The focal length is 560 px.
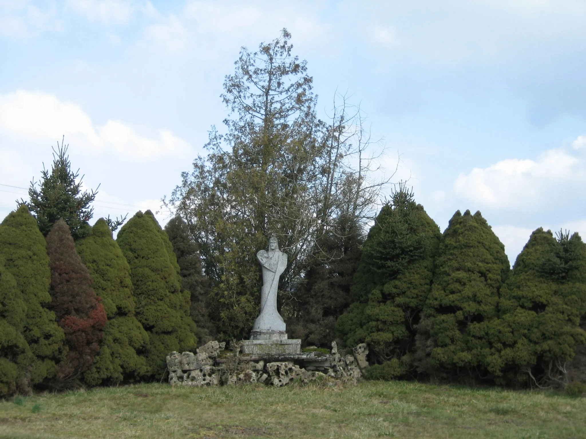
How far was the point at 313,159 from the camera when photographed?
52.1 ft

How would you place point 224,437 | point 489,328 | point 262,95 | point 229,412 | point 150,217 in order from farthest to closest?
point 262,95, point 150,217, point 489,328, point 229,412, point 224,437

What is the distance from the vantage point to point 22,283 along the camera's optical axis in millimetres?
9922

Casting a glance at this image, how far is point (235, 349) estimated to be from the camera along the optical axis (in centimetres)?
1127

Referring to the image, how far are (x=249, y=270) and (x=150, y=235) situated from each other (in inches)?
117

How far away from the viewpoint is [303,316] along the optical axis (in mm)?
14641

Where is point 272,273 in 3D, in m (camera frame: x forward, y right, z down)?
(12.87, -0.47, 1.23)

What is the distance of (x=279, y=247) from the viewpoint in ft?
48.1

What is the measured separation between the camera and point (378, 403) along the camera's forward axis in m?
9.50

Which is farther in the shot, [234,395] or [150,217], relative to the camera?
[150,217]

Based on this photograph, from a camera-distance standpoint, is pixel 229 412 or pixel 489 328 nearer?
pixel 229 412

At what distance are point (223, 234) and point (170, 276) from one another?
2606mm

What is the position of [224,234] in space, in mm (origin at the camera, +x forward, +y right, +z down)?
(14750, -1796, 401)

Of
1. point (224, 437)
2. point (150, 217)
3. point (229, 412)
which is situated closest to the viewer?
point (224, 437)

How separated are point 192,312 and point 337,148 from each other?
6.42 meters

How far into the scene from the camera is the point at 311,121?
17.3m

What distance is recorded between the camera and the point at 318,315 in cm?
1427

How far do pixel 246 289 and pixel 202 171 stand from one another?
13.8ft

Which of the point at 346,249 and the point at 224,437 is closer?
the point at 224,437

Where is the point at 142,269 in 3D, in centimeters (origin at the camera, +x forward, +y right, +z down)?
(1230, -330, 108)

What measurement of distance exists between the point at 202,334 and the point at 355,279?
393cm

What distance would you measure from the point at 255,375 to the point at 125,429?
4050mm

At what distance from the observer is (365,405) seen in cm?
919
